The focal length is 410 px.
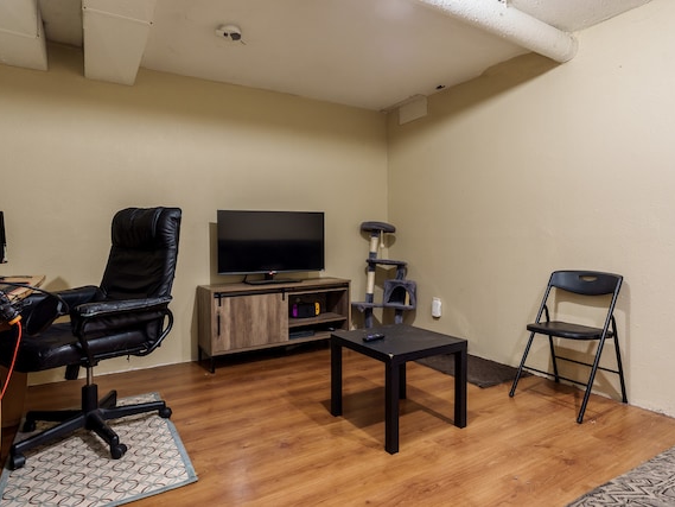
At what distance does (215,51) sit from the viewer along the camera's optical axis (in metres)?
2.85

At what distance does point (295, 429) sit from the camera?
2.14m

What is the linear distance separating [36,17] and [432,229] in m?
3.17

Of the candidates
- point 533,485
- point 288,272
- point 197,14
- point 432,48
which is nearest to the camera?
point 533,485

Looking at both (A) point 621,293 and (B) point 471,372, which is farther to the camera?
(B) point 471,372

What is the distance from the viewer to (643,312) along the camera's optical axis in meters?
2.40

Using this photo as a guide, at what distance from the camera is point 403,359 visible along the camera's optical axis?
1927mm

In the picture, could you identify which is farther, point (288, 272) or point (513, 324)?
point (288, 272)

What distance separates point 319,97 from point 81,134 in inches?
79.8

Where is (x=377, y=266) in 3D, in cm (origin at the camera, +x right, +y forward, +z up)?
(42, 423, -14)

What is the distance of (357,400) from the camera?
2514 mm

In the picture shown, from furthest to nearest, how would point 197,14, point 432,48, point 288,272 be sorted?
1. point 288,272
2. point 432,48
3. point 197,14

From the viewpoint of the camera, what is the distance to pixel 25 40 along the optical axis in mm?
2337

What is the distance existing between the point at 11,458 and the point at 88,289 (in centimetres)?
91

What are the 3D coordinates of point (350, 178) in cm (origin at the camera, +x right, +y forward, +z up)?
(13, 409, 75)

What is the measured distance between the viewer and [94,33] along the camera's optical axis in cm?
226

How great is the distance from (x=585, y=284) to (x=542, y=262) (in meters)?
0.36

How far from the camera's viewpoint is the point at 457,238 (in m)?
3.55

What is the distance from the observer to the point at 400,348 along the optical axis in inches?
79.7

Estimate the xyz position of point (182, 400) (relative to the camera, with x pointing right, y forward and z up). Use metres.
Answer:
(-0.97, 2.50, -0.91)

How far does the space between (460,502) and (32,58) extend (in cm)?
343

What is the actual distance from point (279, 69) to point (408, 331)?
2232 millimetres
